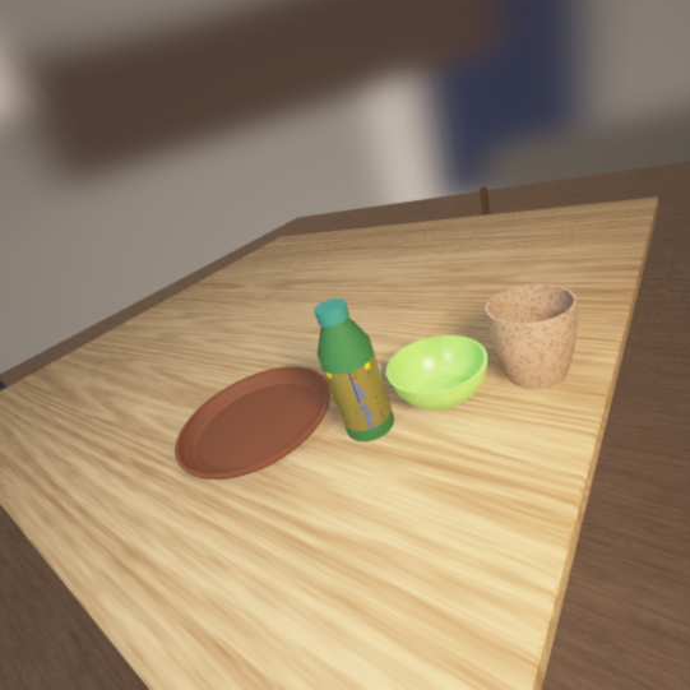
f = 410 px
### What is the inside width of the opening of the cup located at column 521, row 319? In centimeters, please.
approximately 7.6 cm

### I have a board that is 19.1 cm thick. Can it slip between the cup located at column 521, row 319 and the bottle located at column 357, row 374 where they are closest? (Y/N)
N

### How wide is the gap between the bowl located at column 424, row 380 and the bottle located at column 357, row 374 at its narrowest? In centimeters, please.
approximately 0.6 cm

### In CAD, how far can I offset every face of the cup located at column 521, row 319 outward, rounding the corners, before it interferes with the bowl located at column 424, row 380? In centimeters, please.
approximately 0.9 cm

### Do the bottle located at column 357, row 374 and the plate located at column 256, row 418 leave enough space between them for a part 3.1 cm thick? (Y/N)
N

